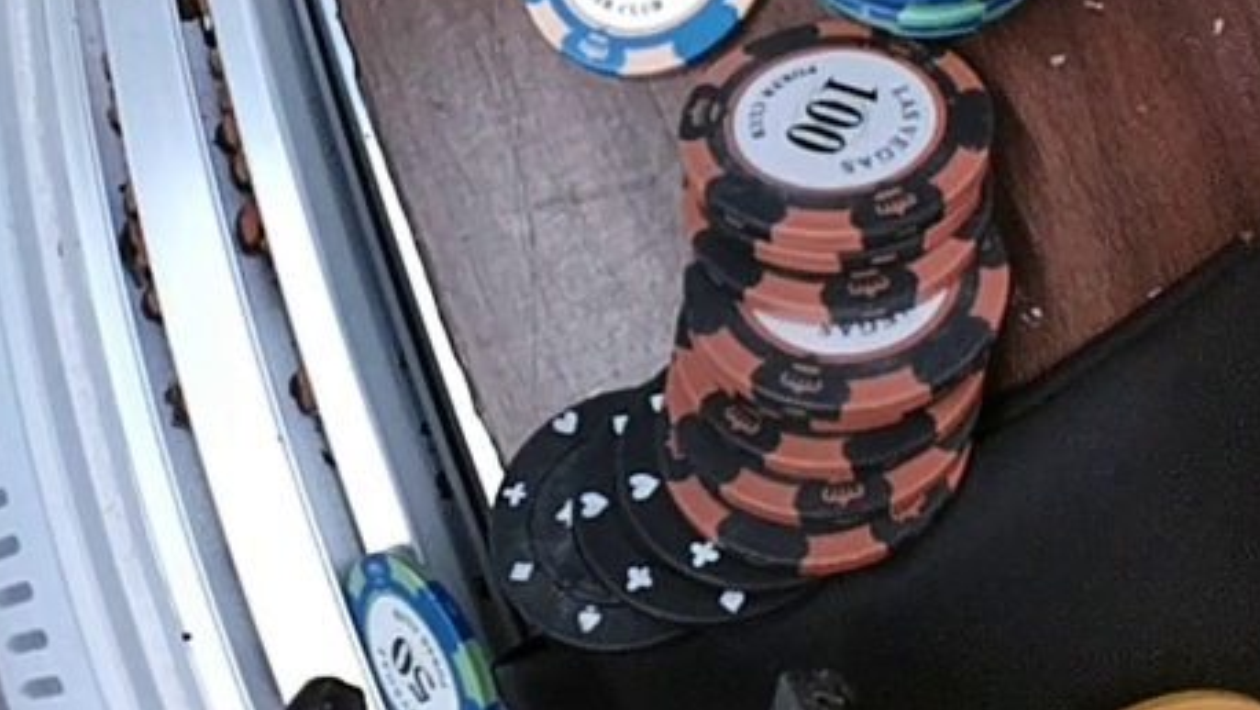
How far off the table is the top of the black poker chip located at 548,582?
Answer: 1.8 cm
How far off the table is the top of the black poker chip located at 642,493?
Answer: 2.2 cm
